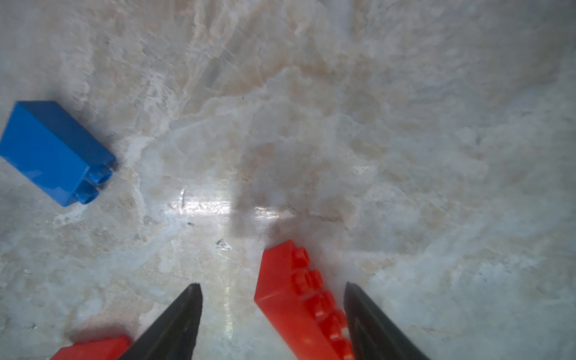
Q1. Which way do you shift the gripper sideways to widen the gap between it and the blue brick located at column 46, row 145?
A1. right

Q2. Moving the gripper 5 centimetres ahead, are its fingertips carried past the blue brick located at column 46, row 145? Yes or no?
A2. yes

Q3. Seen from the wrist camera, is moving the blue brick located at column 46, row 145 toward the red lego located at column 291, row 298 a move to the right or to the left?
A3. right

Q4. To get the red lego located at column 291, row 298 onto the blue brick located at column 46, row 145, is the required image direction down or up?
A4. up

